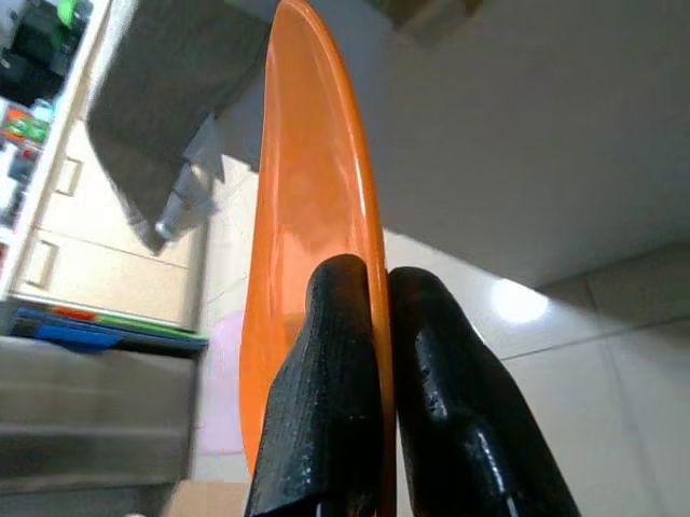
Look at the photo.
Along the camera's viewing axis, the spot at 440,295 is 0.076 m out.
The distance of the spot at 322,331 from the spot at 477,354 is about 0.024 m.
Along the optical axis, the spot at 536,283 lies beyond the spot at 322,331 by 0.707 m.
Between the spot at 552,359 and the spot at 477,354, the one lying at greater depth is the spot at 552,359.
Relative to the spot at 359,142, the spot at 274,326 is further back by 0.092 m.
The Euclidean distance from the spot at 359,142 to the spot at 440,295 measures 0.035 m.
